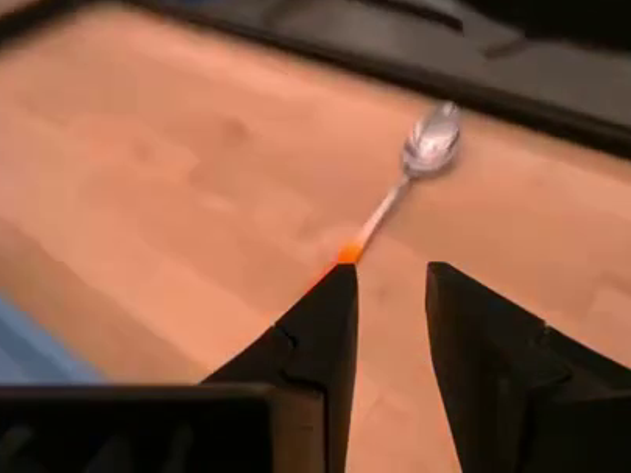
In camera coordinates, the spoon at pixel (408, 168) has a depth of forty centimetres.
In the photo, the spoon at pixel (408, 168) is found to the right of the gripper.
